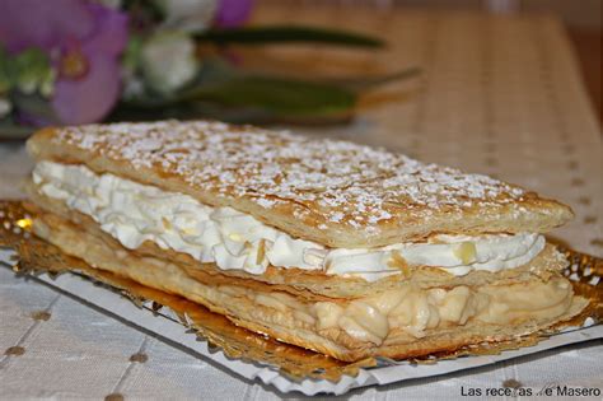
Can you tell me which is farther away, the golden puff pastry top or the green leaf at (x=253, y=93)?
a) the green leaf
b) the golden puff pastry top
a
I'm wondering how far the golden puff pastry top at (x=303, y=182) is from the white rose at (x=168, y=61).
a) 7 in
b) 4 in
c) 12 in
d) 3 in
c
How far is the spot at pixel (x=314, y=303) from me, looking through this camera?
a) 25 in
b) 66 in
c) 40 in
a
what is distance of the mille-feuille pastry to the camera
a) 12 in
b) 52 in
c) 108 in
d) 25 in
d
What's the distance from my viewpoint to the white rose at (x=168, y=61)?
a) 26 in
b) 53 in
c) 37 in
c
